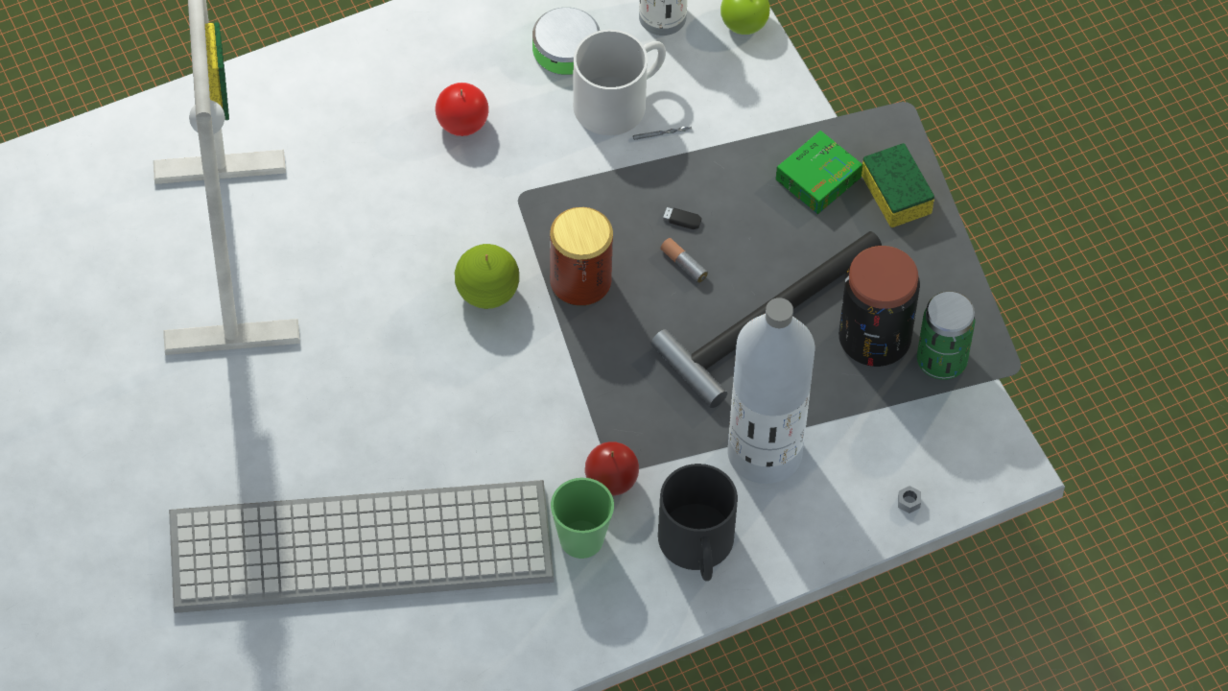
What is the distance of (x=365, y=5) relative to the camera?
586.3 centimetres

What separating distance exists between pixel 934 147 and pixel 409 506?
1606mm

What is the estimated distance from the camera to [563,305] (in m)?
4.559

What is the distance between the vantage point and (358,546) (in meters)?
4.362

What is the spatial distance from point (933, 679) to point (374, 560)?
1.184 metres

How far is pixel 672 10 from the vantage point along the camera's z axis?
4.730m

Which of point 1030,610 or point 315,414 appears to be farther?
point 1030,610

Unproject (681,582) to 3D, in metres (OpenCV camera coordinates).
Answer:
(0.078, 0.271, 4.365)

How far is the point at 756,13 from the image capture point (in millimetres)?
4734

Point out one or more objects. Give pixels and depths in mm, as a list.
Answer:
- keyboard (360,546): 4366 mm
- hammer (726,340): 4507 mm

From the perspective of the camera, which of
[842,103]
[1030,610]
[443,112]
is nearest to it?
[443,112]

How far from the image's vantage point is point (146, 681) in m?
4.286

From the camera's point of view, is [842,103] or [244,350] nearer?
[244,350]

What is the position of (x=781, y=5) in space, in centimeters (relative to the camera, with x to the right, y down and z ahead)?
(25.9, -52.5, 587.7)

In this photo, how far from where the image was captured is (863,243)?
4.583m

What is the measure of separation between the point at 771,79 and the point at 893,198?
25.0 cm

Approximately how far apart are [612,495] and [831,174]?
518 mm

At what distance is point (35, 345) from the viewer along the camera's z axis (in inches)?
177.84
